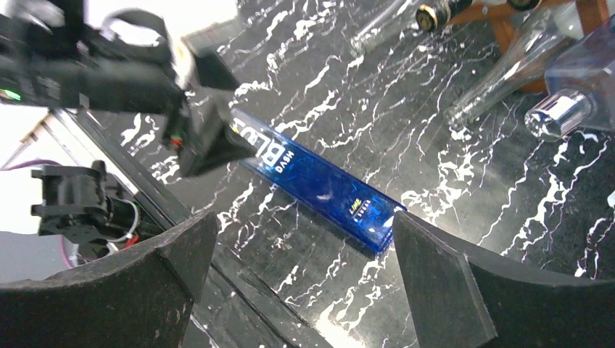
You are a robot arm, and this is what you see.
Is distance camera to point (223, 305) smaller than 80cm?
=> yes
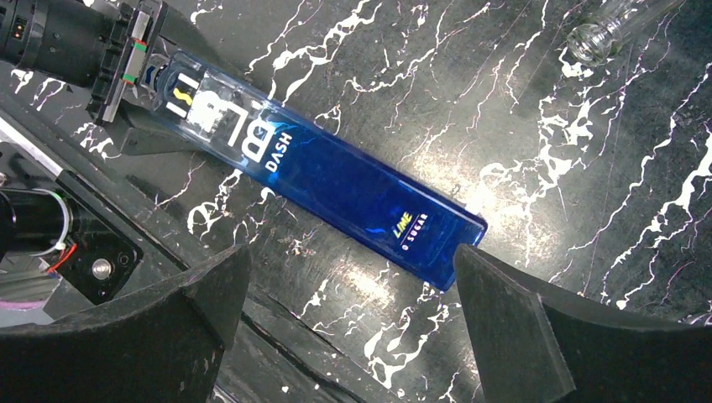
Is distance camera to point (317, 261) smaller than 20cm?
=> no
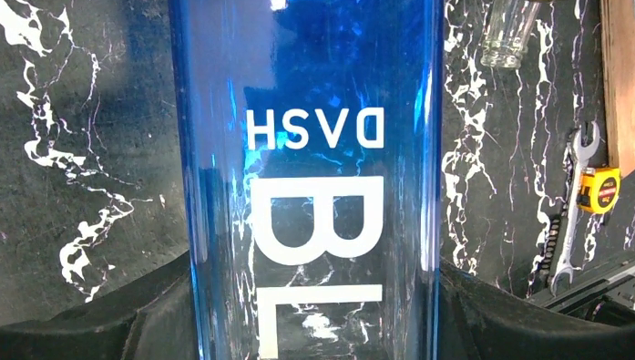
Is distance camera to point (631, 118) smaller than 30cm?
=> no
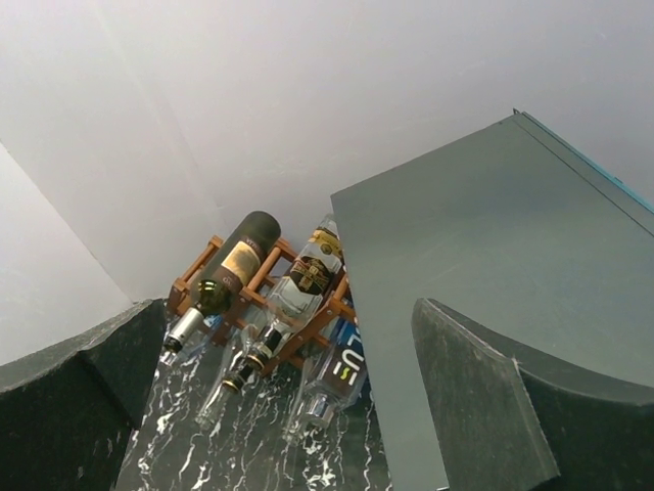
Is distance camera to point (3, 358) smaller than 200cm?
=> yes
